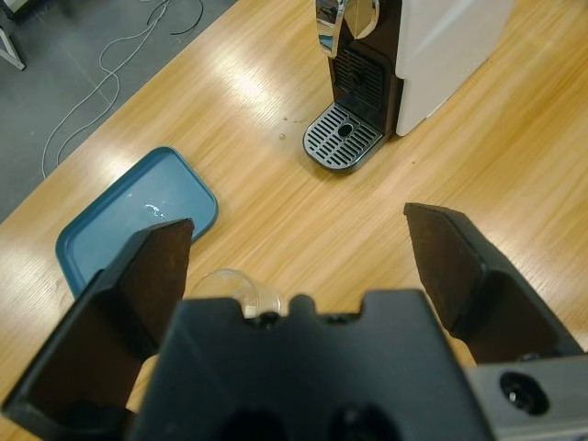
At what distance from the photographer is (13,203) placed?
163.2 centimetres

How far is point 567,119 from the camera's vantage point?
0.307 meters

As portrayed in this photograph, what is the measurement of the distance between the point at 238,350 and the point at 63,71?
2.737 metres

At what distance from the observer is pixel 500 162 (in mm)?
312

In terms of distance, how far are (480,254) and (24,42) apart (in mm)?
3553

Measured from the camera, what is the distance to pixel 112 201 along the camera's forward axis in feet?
1.380

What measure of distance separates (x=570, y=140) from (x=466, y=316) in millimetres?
362

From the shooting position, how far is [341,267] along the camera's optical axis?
31.9 centimetres

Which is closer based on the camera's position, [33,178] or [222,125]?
[222,125]

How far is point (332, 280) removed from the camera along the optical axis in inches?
12.47

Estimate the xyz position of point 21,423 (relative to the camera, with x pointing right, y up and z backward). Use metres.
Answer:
(-0.055, -0.036, -0.050)

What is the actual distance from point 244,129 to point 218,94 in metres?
0.089

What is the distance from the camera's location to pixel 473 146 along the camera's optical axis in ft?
1.063

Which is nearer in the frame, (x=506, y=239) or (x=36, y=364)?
(x=36, y=364)

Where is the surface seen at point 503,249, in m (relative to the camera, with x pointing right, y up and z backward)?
(0.214, -0.012, -0.286)

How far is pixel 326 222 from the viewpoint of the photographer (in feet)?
1.110

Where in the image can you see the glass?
[234,287]

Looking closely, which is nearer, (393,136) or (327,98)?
(393,136)
